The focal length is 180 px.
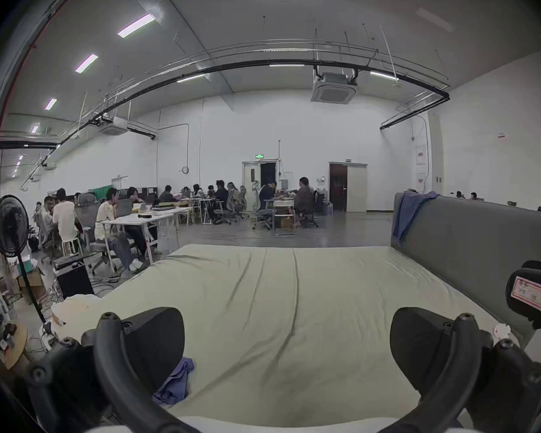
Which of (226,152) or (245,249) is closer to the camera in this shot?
(245,249)

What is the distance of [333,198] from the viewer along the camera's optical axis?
7285mm

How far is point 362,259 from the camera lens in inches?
48.91

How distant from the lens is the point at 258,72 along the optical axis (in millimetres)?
5410

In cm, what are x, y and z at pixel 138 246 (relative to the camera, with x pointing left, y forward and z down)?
(220.2, 252.9, 48.9)

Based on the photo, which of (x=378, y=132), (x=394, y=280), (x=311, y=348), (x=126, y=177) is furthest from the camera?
(x=126, y=177)

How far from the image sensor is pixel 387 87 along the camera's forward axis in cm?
513.7

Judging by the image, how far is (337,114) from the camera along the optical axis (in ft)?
21.899

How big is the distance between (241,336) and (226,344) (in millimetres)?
70

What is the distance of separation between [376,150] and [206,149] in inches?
292.87

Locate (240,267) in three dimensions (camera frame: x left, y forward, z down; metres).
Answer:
(0.205, 1.206, 0.345)

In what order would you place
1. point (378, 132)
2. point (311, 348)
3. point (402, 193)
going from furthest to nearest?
point (378, 132) → point (402, 193) → point (311, 348)

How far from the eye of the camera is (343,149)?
6899 millimetres

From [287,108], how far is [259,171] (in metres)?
3.019

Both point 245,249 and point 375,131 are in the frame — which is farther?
point 375,131

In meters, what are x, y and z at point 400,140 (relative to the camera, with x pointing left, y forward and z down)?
(-5.835, 6.426, -3.547)

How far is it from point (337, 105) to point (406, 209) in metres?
7.446

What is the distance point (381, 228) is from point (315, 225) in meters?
1.935

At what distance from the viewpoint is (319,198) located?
183.19 inches

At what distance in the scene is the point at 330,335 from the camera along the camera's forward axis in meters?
0.561

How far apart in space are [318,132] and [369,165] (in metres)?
2.611

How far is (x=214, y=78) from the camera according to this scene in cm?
501.0
